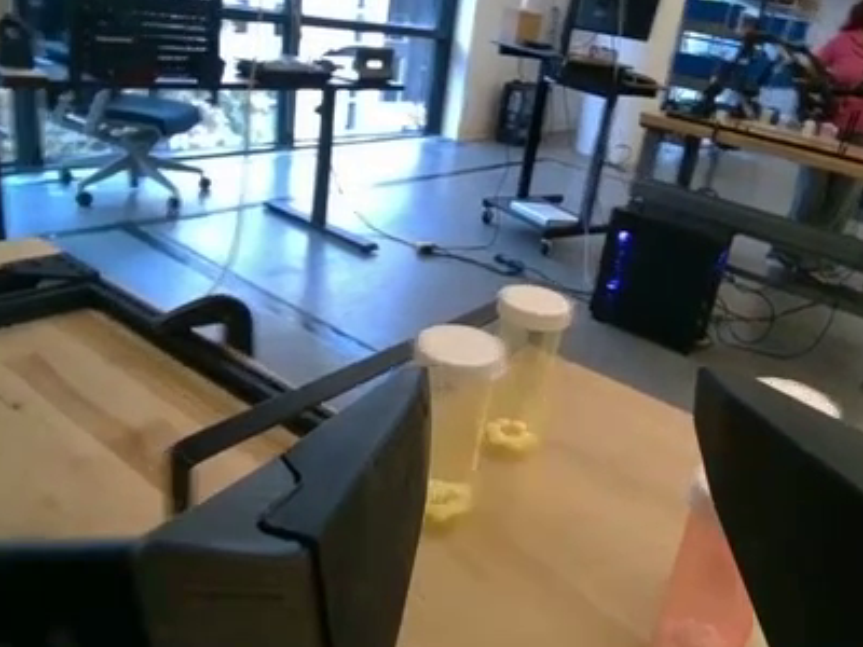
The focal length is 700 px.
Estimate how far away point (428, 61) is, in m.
5.038
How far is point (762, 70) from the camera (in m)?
3.237
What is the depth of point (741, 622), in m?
0.175
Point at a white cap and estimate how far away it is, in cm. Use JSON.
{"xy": [533, 307], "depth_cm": 25.3}
